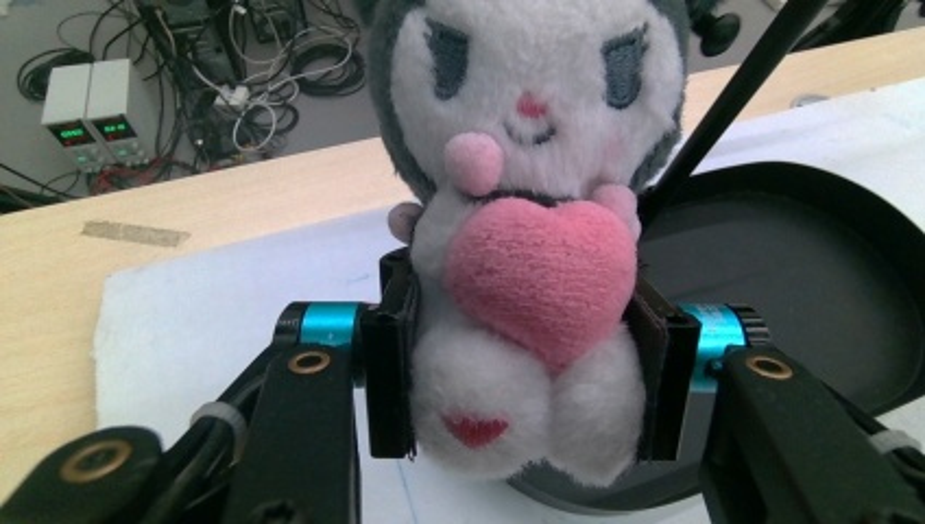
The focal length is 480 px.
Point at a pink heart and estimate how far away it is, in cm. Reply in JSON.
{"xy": [542, 260], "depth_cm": 5.8}
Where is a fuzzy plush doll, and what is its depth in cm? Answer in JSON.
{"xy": [529, 88], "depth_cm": 6.2}
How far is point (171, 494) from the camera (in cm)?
5.4
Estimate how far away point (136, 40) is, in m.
1.569
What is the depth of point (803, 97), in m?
0.423
